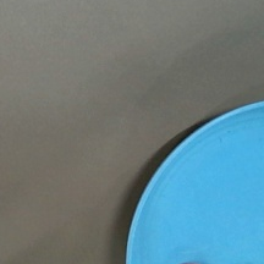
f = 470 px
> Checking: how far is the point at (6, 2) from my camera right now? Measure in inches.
Looks like 10.9 in.
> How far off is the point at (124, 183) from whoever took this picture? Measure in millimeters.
The camera is 316 mm from the point at (124, 183).
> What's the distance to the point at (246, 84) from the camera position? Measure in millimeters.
I'd estimate 323 mm.
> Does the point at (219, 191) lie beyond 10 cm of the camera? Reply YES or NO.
YES
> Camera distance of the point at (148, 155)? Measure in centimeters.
It's 31.6 cm away.
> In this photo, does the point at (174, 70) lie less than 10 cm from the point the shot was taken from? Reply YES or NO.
NO
